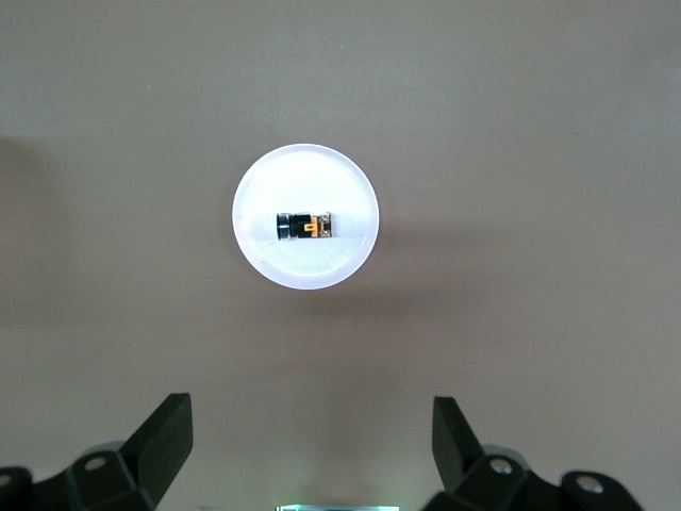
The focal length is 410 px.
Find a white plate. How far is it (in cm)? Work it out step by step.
Location: (299, 178)
Endpoints: (233, 216), (378, 216)
Apparent size = 378 − 233 = 145 px
Actual size ≈ 18.4 cm
Distance = focal length × actual size ÷ apparent size = 410 × 18.4 ÷ 145 = 52.0 cm
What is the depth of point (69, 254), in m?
0.558
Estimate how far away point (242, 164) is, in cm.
52.5
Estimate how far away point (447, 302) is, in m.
0.559
